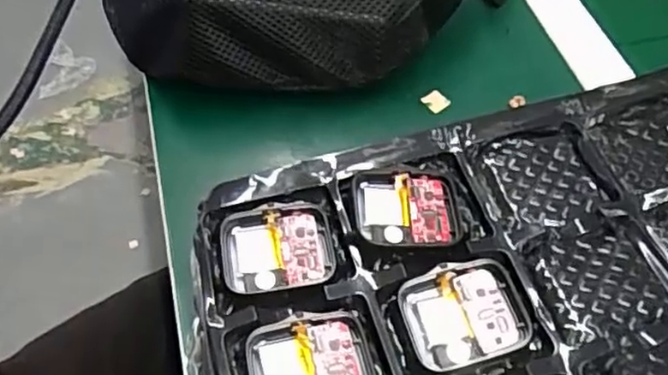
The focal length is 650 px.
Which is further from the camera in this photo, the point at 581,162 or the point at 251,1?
the point at 251,1

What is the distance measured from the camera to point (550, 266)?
25.4cm

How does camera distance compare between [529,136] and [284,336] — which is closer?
[284,336]

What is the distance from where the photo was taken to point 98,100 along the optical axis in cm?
138.2

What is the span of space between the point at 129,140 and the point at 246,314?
1175mm

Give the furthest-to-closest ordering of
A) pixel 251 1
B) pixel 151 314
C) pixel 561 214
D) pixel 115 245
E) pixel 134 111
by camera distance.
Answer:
pixel 134 111
pixel 115 245
pixel 151 314
pixel 251 1
pixel 561 214

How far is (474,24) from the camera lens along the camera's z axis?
0.494 metres

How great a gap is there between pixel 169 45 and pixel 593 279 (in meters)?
0.301

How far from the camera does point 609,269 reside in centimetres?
25.2

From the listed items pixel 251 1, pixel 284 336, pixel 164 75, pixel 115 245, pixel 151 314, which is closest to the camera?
pixel 284 336

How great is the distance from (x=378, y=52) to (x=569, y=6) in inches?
9.06

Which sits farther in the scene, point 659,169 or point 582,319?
point 659,169

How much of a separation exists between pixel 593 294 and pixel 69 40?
1.463 metres

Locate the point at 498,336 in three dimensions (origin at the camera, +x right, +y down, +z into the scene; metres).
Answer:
(0.059, 0.054, 0.234)

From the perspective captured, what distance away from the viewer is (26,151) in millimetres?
1298

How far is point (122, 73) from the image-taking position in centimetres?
142.8

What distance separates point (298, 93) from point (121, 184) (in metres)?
0.918

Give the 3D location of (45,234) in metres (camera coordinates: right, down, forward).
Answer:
(-0.533, 0.086, 1.205)

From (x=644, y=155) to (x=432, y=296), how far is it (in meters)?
0.121

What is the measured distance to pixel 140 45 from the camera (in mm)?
452

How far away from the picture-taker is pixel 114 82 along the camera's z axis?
1.410m

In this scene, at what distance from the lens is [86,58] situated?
1.430 m

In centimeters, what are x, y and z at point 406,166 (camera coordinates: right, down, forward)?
(3.0, -0.9, 27.2)
